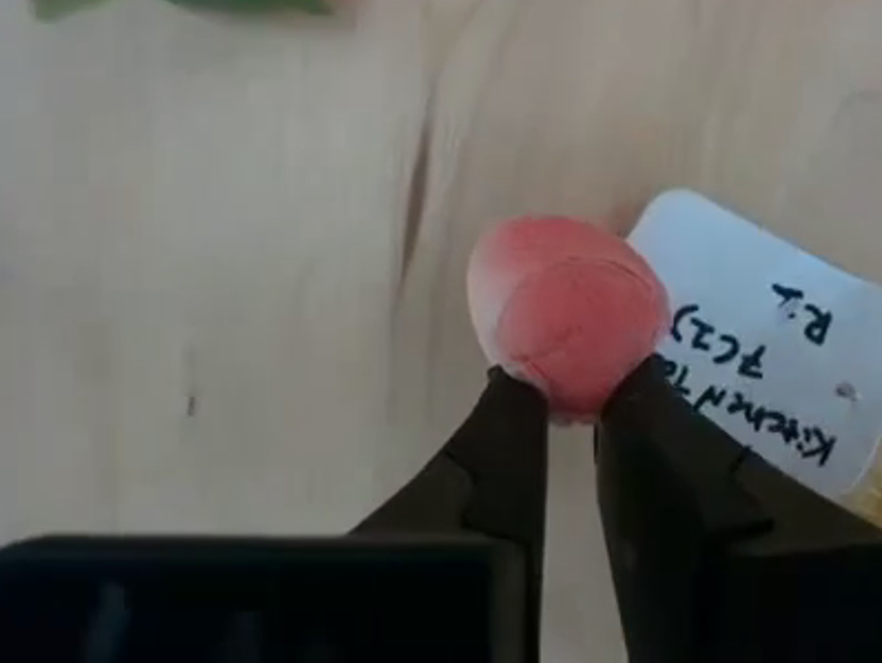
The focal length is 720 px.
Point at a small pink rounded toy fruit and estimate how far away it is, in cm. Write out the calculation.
Position in the image: (570, 311)
Opposite edges: (483, 237), (635, 367)
Span in pixels = √((635 - 483)² + (367 - 237)²) = 200 px
True span ≈ 2.7 cm
Depth = focal length × true span / span in pixels = 720 × 2.7 / 200 = 9.7 cm
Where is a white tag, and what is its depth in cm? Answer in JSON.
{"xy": [796, 342], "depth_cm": 9.5}
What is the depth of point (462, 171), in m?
0.101
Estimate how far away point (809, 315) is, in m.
0.096
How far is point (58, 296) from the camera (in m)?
0.103
